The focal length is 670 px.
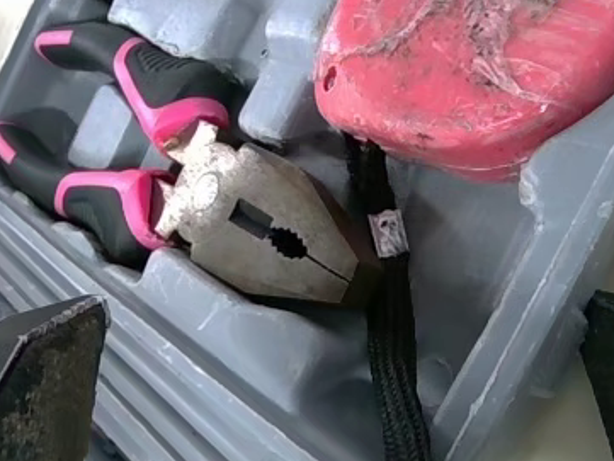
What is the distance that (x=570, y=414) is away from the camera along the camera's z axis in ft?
0.317

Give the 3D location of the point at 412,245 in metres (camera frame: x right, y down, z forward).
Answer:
(0.018, 0.003, 0.117)

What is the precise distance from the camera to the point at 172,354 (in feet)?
0.371

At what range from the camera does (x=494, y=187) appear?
0.111m

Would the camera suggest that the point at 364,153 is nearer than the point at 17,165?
Yes

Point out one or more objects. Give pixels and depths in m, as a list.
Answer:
- red tape measure [494,5]: 0.097 m

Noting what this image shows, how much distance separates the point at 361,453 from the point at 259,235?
40mm

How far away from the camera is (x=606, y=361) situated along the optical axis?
0.087 m

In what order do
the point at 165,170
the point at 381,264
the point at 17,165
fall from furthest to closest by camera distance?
the point at 17,165, the point at 165,170, the point at 381,264

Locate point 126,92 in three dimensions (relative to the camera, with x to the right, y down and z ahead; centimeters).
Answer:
(-4.1, -3.1, 15.0)

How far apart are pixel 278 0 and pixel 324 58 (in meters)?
0.040

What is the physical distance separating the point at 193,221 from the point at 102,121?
0.065 metres

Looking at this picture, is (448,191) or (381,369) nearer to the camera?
(381,369)

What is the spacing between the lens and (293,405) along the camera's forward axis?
0.100m

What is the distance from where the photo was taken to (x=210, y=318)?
0.371ft

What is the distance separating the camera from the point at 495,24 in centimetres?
9.6

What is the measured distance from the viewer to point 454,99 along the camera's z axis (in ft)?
0.308
